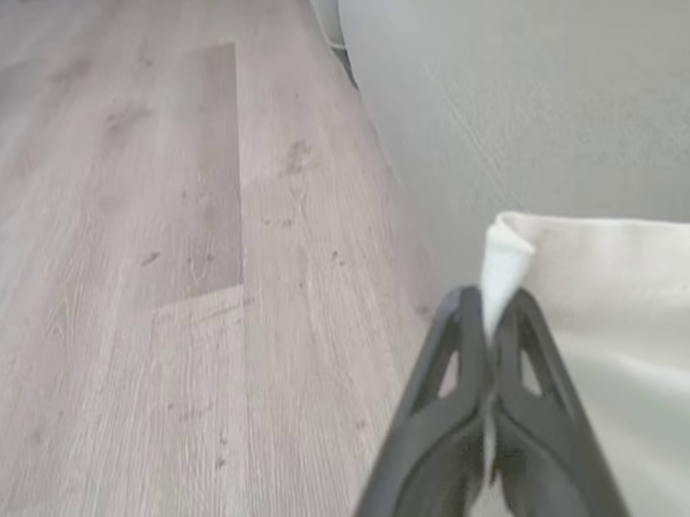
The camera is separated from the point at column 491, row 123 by 56.6 cm.
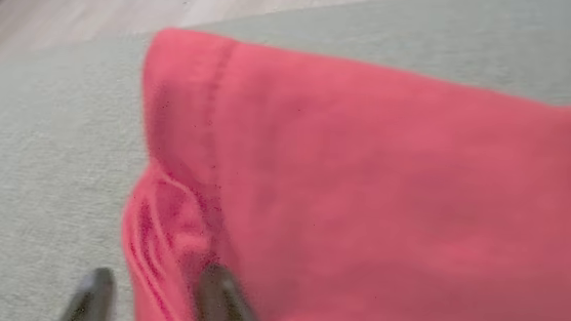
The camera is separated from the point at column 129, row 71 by 30.2 cm.
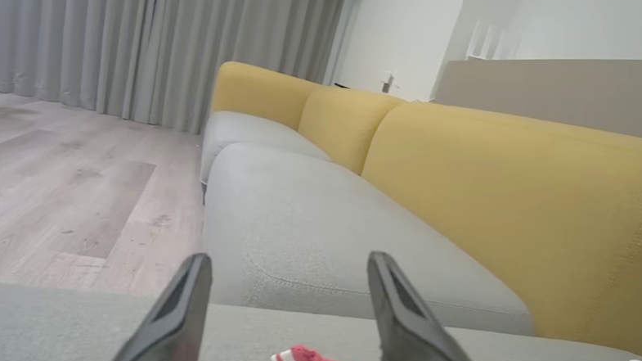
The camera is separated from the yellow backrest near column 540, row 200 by 83.9 cm.
